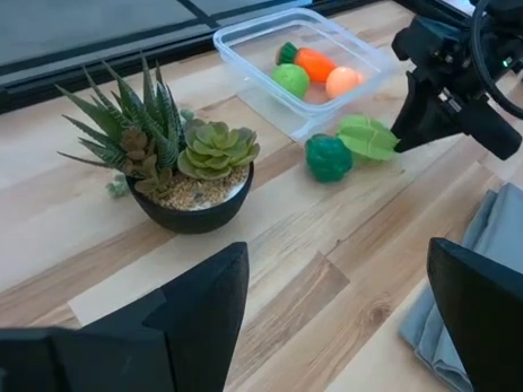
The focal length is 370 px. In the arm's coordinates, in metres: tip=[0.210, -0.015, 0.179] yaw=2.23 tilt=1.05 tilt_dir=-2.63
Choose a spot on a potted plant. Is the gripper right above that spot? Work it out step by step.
Potted plant: at (182, 156)
Spot straight below the gripper: (249, 390)
Offset right in the image ~ -0.076 m
Offset up in the image ~ 0.146 m
Image right, in the arm's axes = (cos(yaw), sin(yaw)) = (cos(2.23), sin(2.23)) = (-0.612, 0.790)
Image up, in the arm's axes = (-sin(yaw), cos(yaw)) = (-0.790, -0.612)
Move = offset right * image right + offset up * image up = -0.076 * (-0.612, 0.790) + 0.146 * (-0.790, -0.612) = (-0.069, -0.149) m
New position = tip + move = (0.210, -0.015) + (-0.069, -0.149) = (0.141, -0.164) m
Length of the move = sqrt((-0.069)**2 + (-0.149)**2) = 0.164 m
Lined up (within 0.02 m)? 0.164 >= 0.02, so no
